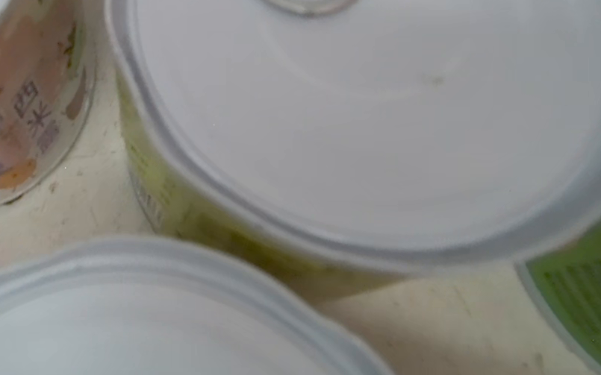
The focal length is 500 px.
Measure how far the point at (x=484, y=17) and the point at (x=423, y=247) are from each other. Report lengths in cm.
About 3 centimeters, straight-line.

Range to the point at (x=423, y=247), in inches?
Around 3 inches.

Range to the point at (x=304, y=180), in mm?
I'd estimate 71 millimeters.

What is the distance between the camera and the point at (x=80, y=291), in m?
Looks like 0.06 meters.

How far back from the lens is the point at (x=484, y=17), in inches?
Around 3 inches.

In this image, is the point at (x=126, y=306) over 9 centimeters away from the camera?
No.

